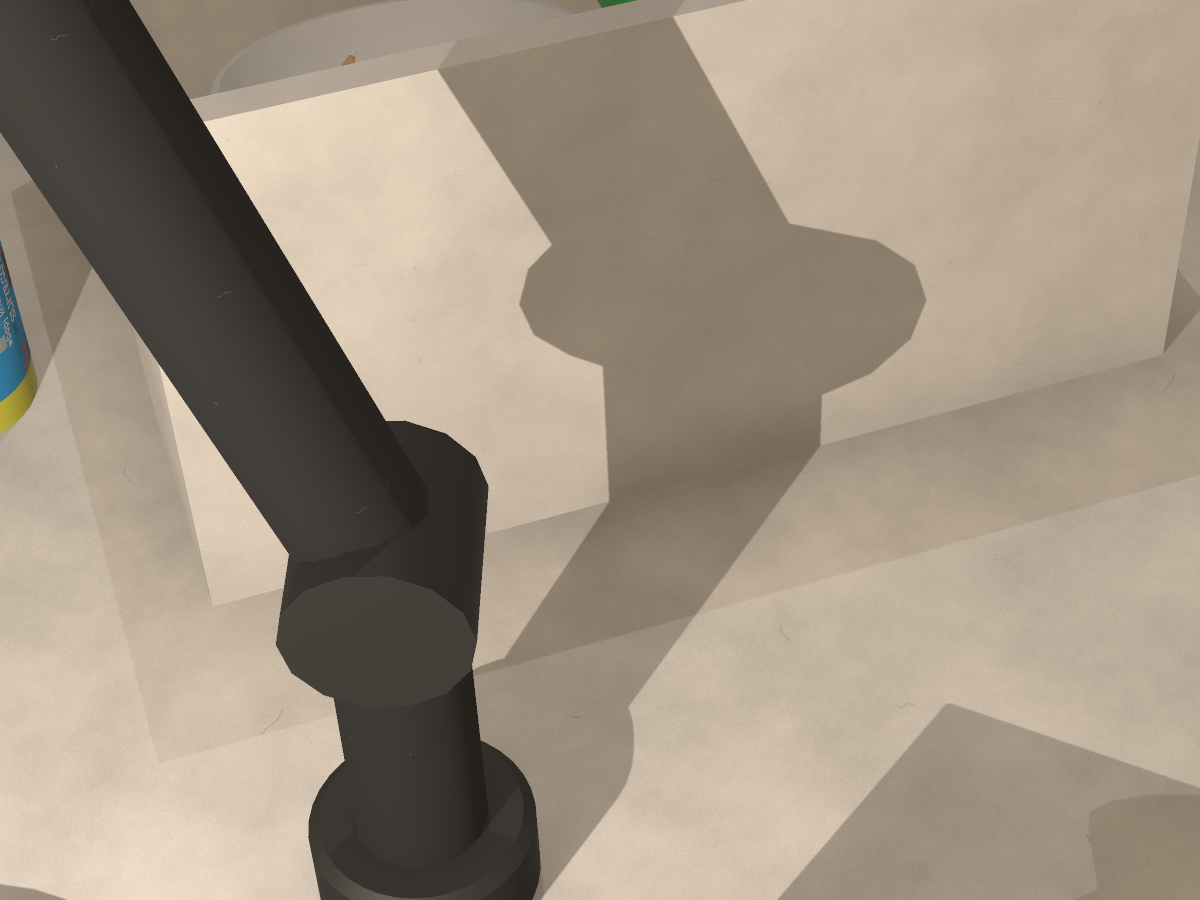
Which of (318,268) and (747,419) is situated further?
(747,419)

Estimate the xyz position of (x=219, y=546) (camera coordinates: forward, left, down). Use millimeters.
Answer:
(906, 141, 36)

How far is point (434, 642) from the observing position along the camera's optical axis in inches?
27.58

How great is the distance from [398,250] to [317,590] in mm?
187

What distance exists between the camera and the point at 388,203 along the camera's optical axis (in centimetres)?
82.4

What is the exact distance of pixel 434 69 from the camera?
2.602 feet

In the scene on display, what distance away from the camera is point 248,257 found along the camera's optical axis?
629 mm

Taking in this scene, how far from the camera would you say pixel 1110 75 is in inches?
35.09

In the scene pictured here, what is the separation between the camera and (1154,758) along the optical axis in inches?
33.79

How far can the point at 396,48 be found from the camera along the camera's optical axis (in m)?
1.081

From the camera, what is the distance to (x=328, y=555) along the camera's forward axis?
2.263 feet

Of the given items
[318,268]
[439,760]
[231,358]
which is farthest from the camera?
[318,268]

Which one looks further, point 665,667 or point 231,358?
point 665,667

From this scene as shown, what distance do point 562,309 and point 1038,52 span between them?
194mm

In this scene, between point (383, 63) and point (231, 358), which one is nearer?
point (231, 358)

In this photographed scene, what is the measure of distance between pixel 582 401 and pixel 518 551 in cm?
6.7

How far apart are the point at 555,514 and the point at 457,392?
84 millimetres

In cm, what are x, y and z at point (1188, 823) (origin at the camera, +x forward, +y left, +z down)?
(83.8, -20.2, 12.8)

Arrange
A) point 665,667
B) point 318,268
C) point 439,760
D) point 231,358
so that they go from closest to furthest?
point 231,358
point 439,760
point 318,268
point 665,667

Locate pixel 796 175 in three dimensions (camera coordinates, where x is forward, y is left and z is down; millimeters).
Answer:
(875, -70, -98)

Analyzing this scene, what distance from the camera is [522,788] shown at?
2.678ft

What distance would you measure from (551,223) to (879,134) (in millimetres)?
124

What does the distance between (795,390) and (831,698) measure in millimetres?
132
